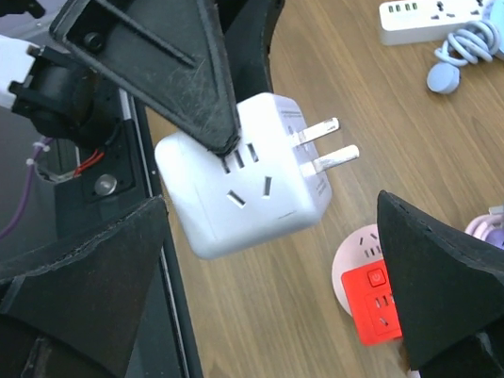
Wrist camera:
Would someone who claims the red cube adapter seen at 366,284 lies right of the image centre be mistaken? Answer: No
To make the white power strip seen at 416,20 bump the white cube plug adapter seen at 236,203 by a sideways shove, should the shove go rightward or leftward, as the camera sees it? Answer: Leftward
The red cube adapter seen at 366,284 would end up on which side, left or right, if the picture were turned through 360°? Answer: Right
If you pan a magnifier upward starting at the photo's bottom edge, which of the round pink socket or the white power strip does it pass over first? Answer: The round pink socket
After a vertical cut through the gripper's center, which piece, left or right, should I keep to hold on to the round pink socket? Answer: Right
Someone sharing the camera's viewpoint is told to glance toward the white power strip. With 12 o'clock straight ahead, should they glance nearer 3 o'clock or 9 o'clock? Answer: 3 o'clock
